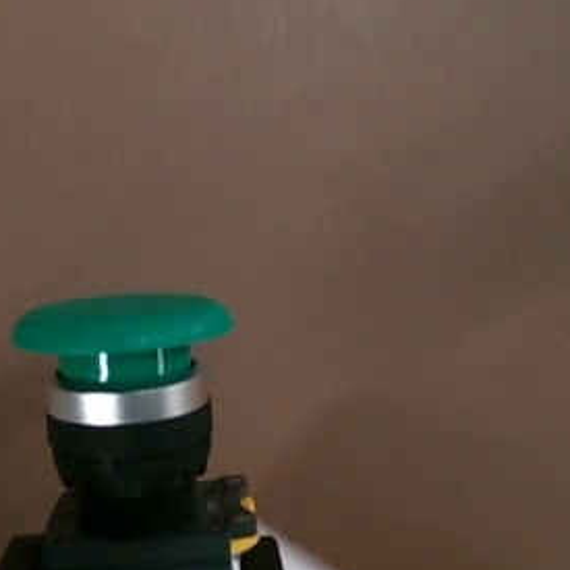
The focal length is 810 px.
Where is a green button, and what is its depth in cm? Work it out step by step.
Location: (115, 343)
Edges: (19, 346), (212, 338)
Size in pixels = √((212 - 19)² + (346 - 338)²) = 193 px
True size ≈ 3.3 cm
Distance = focal length · true size / size in pixels = 810 · 3.3 / 193 = 13.8 cm
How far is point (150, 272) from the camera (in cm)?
31.7
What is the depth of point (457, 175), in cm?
31.7
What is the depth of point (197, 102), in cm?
30.9
